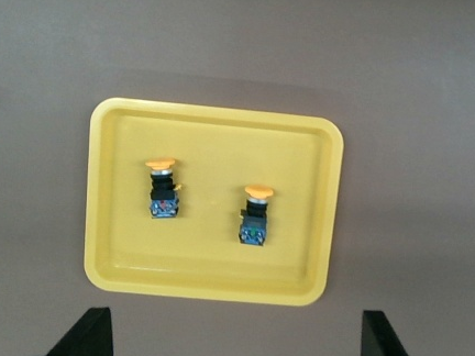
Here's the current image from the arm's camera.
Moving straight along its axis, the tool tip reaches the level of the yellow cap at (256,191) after 42 cm.
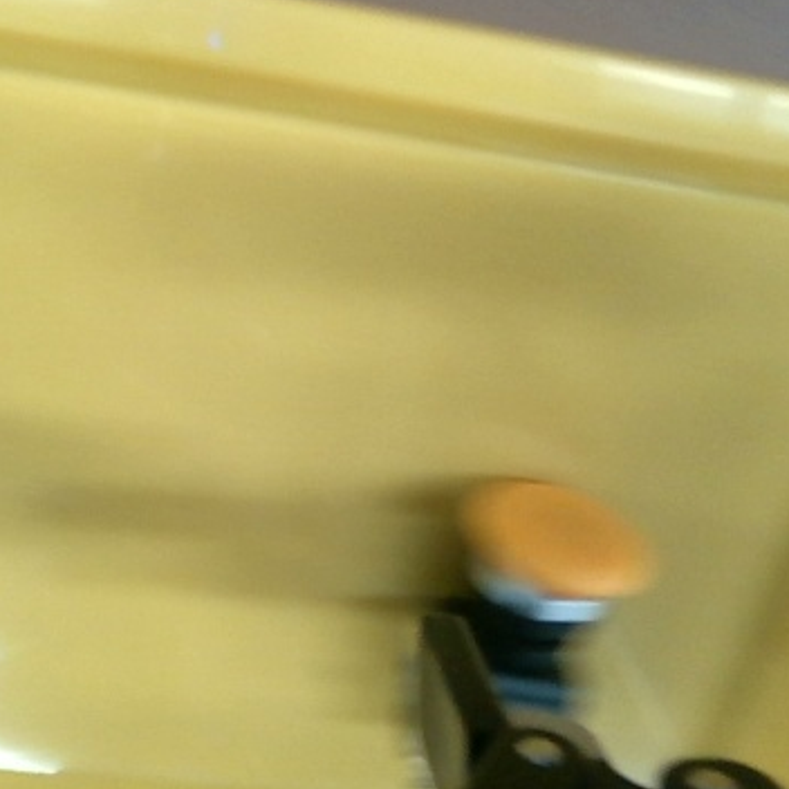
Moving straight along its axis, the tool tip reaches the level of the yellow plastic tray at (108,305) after 4 cm.
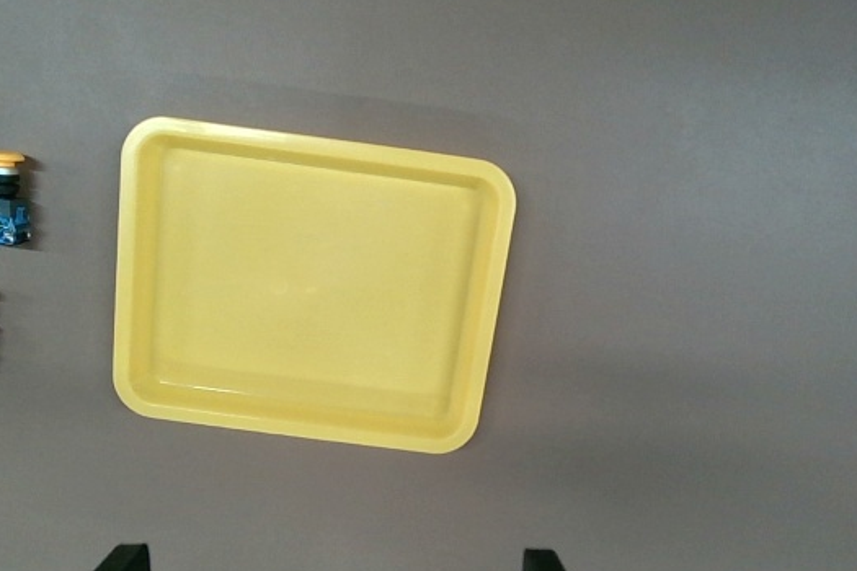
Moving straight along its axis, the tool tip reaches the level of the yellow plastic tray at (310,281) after 42 cm.
